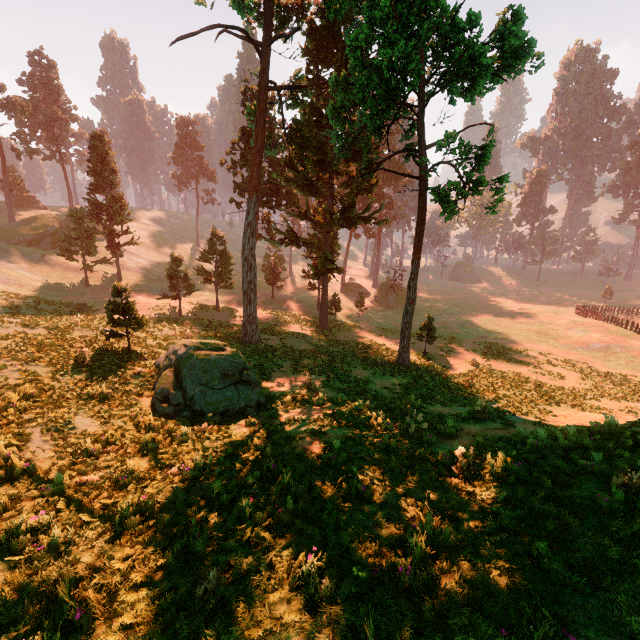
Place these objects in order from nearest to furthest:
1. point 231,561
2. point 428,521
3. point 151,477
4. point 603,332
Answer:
point 231,561 → point 428,521 → point 151,477 → point 603,332

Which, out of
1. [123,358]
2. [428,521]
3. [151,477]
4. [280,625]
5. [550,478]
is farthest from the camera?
[123,358]

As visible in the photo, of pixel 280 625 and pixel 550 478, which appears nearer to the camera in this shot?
pixel 280 625

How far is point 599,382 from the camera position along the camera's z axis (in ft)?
77.9

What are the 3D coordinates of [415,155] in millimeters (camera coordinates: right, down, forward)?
(6127, -10554, 20531)

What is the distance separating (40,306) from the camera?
2670 centimetres

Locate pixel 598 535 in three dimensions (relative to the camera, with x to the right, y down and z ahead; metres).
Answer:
(3.53, 2.73, 4.05)

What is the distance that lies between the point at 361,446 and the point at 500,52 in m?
18.6

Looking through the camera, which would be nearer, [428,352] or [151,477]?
[151,477]

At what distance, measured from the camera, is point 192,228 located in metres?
79.2

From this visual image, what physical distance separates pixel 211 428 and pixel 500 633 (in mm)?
9126

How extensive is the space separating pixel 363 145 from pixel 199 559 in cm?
2277

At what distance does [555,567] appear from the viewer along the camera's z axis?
3.79 meters

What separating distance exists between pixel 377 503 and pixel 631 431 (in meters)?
6.15

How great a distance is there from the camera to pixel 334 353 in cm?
2394

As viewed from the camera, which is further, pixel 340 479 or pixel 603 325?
pixel 603 325

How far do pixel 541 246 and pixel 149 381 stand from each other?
89.0m

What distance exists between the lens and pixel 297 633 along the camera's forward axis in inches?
145

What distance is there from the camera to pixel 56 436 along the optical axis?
28.1 ft

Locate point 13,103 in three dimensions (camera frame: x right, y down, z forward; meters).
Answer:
(-39.51, -27.91, 41.25)

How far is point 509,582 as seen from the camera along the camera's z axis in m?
3.90

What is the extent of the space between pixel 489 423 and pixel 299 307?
112ft

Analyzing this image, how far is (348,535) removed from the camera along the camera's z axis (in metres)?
5.04
